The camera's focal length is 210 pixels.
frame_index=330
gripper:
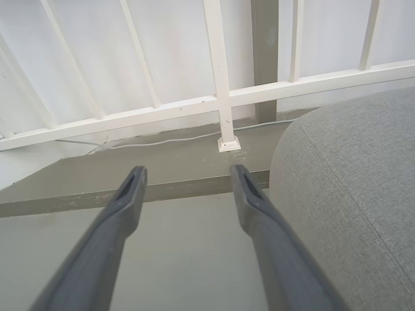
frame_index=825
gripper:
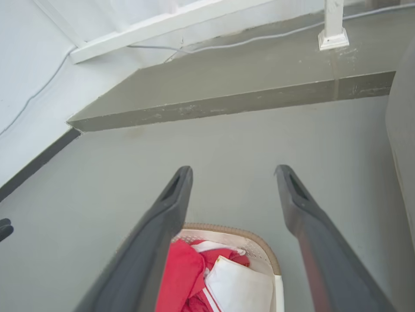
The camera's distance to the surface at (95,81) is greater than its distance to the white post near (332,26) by 38.7 cm.
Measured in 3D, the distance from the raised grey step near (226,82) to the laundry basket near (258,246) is 48.2 cm.
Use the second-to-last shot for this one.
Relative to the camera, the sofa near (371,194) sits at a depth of 21.3 cm.
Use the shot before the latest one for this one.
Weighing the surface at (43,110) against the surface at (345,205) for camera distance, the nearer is the surface at (345,205).
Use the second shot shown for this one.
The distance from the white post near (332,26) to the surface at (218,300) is 64.2 cm.
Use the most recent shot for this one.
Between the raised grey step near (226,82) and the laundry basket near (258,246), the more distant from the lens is the raised grey step.
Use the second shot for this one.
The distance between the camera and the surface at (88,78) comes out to 85.7 cm.
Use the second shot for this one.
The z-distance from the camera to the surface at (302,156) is 47.8 cm.
